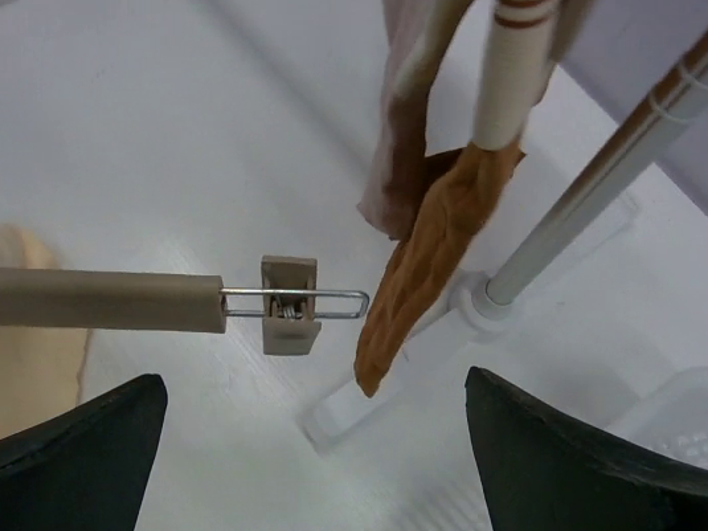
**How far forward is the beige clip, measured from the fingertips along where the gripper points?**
about 1.5 inches

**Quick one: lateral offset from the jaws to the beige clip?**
left 0.4 inches

